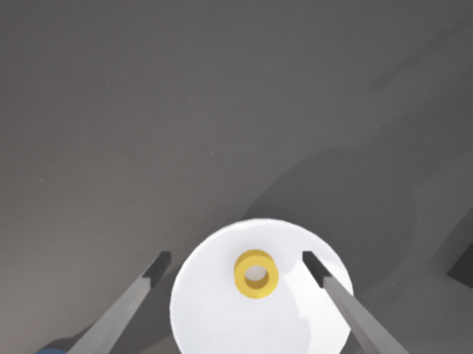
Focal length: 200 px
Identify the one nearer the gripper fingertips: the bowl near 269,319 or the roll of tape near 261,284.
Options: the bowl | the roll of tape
the roll of tape
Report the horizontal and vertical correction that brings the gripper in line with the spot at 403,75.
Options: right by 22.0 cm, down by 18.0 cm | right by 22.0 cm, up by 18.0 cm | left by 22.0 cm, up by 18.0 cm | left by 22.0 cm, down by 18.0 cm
right by 22.0 cm, up by 18.0 cm
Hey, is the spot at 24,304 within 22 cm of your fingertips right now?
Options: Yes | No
No
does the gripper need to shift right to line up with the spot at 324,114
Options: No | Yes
Yes
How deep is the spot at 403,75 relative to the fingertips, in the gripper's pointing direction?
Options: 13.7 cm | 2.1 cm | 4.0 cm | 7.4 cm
13.7 cm
